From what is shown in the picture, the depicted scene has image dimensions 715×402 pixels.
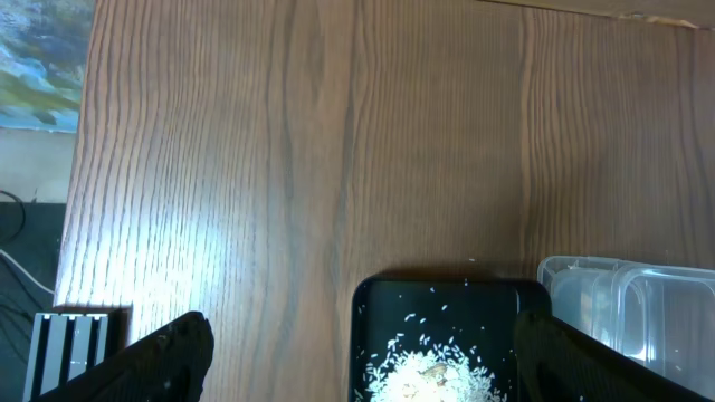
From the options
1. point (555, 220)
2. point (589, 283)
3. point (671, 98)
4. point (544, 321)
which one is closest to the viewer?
point (544, 321)

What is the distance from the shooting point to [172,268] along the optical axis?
342mm

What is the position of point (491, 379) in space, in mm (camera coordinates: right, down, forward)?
(132, 178, 363)

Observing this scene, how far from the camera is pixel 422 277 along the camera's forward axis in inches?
14.55

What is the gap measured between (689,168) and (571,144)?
0.497 ft

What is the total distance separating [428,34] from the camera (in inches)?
15.64

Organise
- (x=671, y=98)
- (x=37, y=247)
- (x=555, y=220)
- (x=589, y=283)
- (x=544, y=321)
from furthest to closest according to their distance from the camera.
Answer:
(x=37, y=247) → (x=671, y=98) → (x=555, y=220) → (x=589, y=283) → (x=544, y=321)

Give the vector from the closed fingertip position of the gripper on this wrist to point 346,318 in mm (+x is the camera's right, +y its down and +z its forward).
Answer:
(-12, 81, 261)

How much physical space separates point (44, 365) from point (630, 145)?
0.626 metres

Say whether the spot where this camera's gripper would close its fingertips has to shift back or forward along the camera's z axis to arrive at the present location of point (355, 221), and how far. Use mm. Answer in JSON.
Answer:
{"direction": "forward", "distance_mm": 272}

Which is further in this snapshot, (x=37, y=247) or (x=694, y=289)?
(x=37, y=247)

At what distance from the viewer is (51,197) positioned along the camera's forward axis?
3.598 ft

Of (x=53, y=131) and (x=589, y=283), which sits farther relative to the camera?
(x=53, y=131)

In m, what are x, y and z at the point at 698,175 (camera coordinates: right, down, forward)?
(0.397, -0.031, 0.420)

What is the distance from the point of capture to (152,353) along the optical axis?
7.3 cm

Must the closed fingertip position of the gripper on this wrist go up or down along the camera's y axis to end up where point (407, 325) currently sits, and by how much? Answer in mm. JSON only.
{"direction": "down", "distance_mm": 89}

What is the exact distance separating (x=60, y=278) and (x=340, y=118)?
0.991 feet

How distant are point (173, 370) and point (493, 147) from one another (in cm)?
37.6

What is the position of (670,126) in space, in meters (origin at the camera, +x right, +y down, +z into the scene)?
(0.366, -0.089, 0.422)

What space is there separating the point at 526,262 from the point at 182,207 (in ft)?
1.167

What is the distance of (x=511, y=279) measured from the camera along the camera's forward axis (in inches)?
14.84

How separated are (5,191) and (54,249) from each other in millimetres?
230

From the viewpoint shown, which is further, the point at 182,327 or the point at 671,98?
the point at 671,98

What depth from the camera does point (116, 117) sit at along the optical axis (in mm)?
350

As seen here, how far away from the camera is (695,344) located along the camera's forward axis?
1.289ft

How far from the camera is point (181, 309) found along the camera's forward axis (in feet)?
1.113

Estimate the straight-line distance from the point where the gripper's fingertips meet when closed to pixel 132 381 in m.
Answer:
0.050
